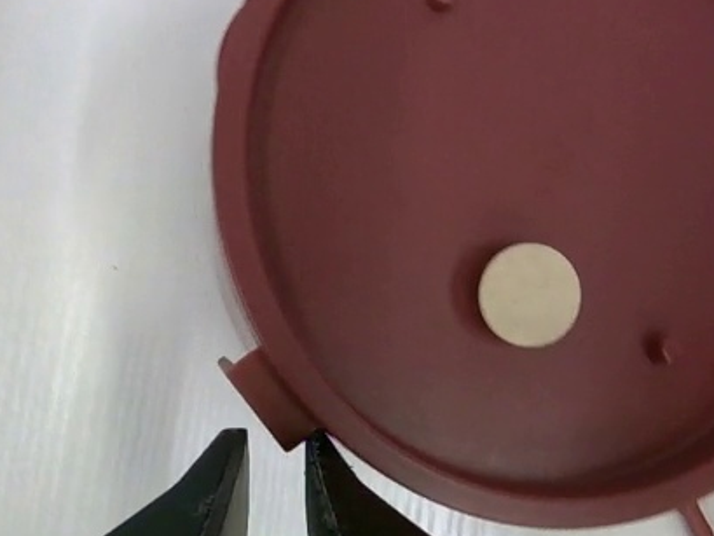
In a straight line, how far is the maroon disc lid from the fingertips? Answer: 79 mm
